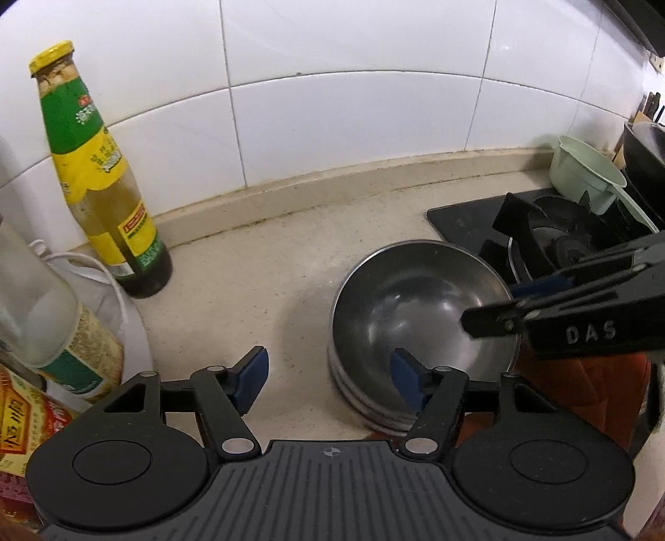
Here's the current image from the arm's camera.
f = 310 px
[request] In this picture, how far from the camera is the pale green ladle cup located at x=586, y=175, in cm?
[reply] 34.6
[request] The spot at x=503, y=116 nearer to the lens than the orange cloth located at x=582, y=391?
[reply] no
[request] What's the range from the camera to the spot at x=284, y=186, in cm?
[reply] 34.5
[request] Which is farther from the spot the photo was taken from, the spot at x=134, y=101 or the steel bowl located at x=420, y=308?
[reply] spot at x=134, y=101
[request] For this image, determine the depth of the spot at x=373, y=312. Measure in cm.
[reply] 16.7
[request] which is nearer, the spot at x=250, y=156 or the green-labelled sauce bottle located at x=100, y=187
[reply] green-labelled sauce bottle located at x=100, y=187
